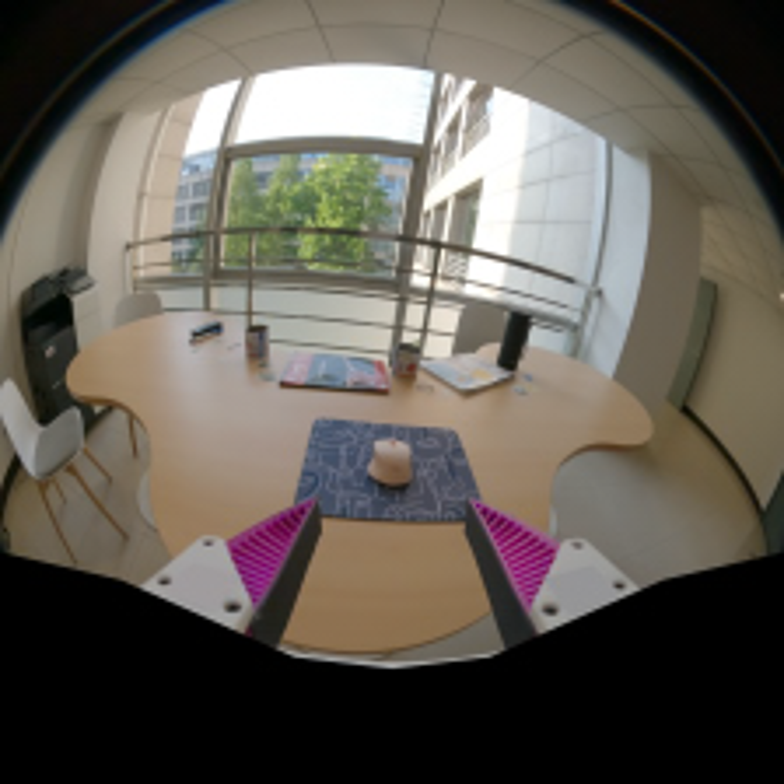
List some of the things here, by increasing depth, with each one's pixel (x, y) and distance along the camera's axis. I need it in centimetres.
dark blue placemat: [337, 449], 54.7 cm
magazine: [341, 372], 82.5 cm
magazine: [467, 372], 94.2 cm
black cylindrical bottle: [516, 334], 99.7 cm
white chair: [477, 327], 174.6 cm

